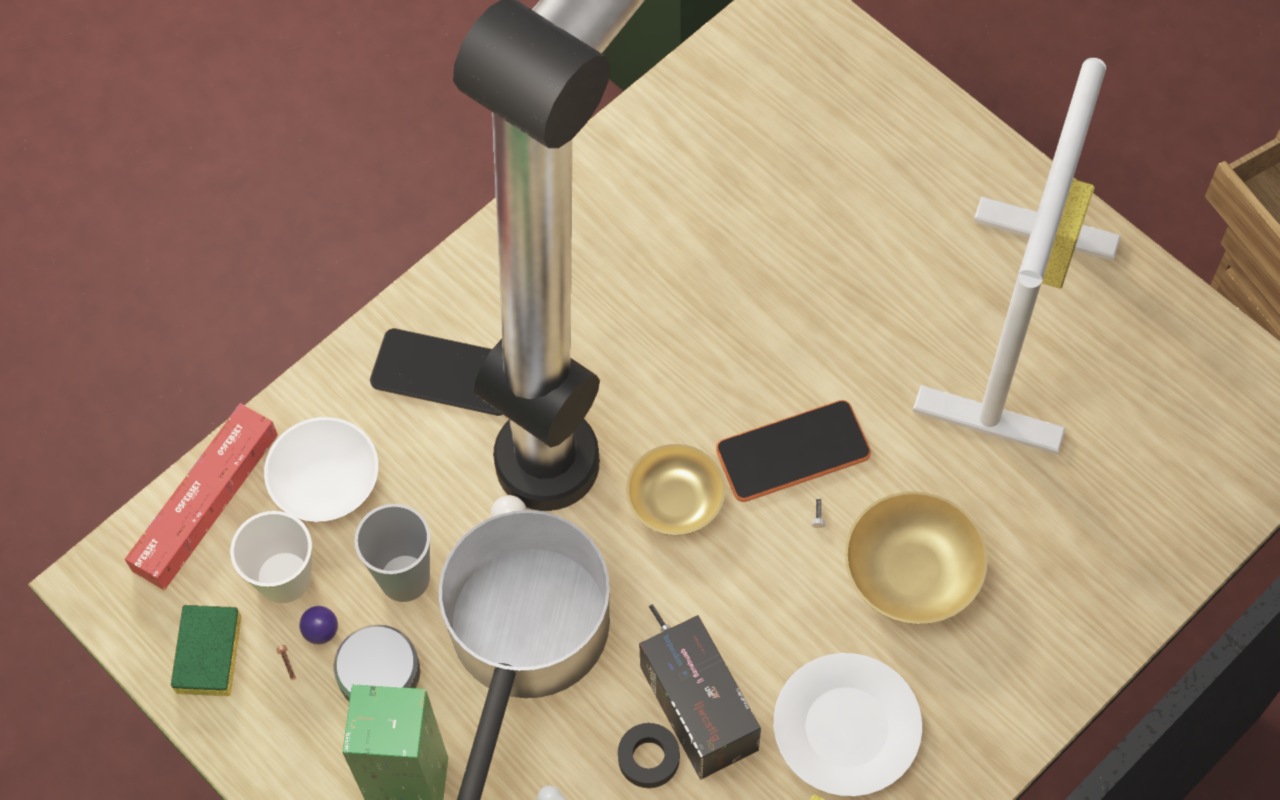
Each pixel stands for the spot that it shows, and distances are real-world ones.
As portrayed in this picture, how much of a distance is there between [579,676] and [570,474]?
216 mm

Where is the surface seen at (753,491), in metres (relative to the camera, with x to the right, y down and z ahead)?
(0.120, 0.097, 2.332)

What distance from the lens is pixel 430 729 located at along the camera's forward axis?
207.2cm

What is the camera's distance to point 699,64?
2.58m

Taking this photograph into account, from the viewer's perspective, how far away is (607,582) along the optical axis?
2.20 meters

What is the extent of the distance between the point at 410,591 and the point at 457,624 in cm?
6.1

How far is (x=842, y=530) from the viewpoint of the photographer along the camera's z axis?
2.32 m

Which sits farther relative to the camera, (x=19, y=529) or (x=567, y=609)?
(x=19, y=529)

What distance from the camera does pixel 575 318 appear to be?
7.989 feet

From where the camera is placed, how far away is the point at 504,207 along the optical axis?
74.09 inches

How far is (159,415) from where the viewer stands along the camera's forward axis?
335.6 cm

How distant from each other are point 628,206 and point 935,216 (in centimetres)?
34.6

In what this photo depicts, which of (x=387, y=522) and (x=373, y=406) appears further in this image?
(x=373, y=406)

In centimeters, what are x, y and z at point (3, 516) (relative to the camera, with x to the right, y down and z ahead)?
(-94.7, 17.3, 328.8)

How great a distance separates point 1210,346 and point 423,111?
1585 millimetres

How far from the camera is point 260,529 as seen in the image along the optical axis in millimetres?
2268

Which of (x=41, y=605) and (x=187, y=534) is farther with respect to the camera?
(x=41, y=605)
